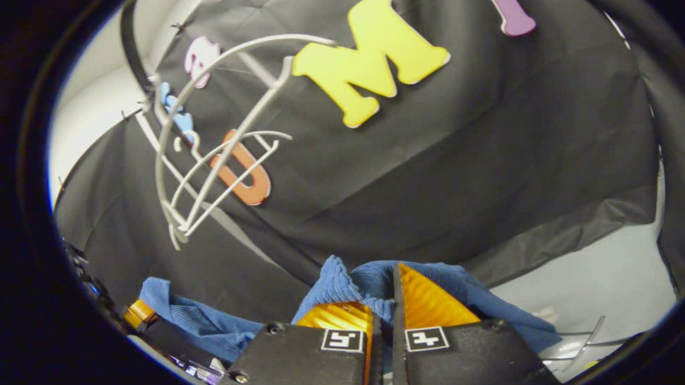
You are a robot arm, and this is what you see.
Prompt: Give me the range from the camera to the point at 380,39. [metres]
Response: roughly 0.421 metres

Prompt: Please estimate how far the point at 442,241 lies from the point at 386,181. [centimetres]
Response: roughly 38.3 centimetres

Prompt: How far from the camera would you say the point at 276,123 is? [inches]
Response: roughly 25.9 inches

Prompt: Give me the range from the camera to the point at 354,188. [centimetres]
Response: roughly 72.9 centimetres

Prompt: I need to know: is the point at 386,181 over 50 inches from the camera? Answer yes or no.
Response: no

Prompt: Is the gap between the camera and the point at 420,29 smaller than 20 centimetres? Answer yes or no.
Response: no

